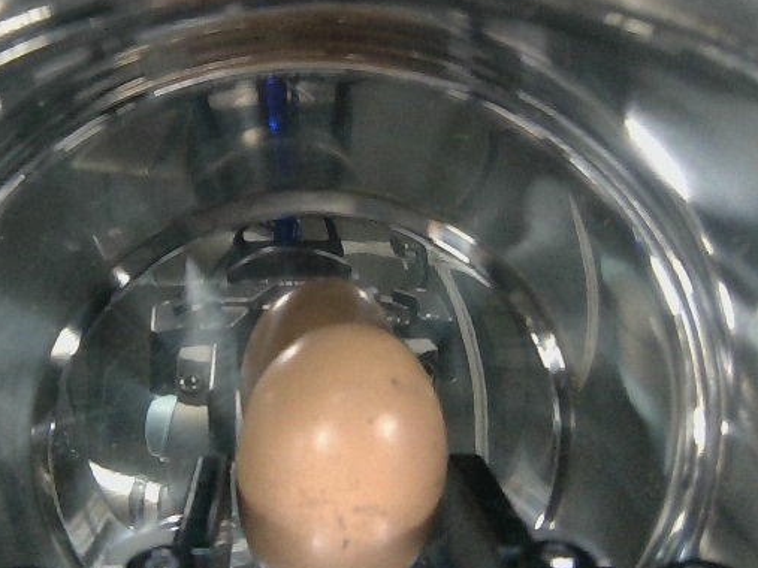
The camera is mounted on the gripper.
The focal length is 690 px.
[INFO] the egg near (343,446) observed depth: 11.7 centimetres
